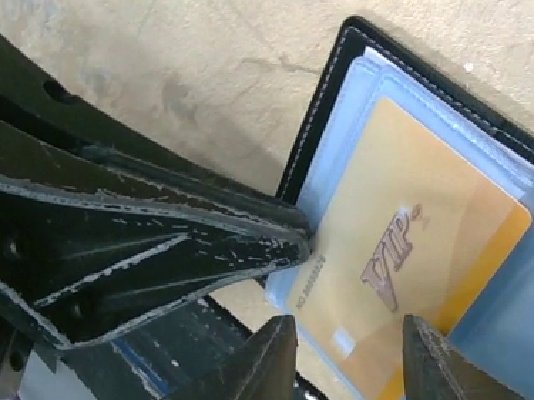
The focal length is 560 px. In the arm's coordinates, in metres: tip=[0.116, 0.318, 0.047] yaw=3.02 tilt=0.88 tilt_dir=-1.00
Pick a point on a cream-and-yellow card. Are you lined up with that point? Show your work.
Cream-and-yellow card: pixel (417, 228)
Spot straight below the gripper: (394, 308)
Gap right in the picture ~ 0.007 m
Gap up in the picture ~ 0.025 m
Picture right, in the arm's axes = (cos(yaw), sin(yaw)) = (cos(3.02), sin(3.02)) = (-0.993, 0.121)
Picture up, in the arm's axes = (-sin(yaw), cos(yaw)) = (-0.121, -0.993)
Move = gap right * picture right + gap up * picture up = 0.007 * (-0.993, 0.121) + 0.025 * (-0.121, -0.993) = (-0.010, -0.024) m
New position = tip + move = (0.116, 0.318) + (-0.010, -0.024) = (0.106, 0.294) m
Length of the move = sqrt((-0.010)**2 + (-0.024)**2) = 0.026 m
Lined up (within 0.02 m)? 0.026 >= 0.02, so no
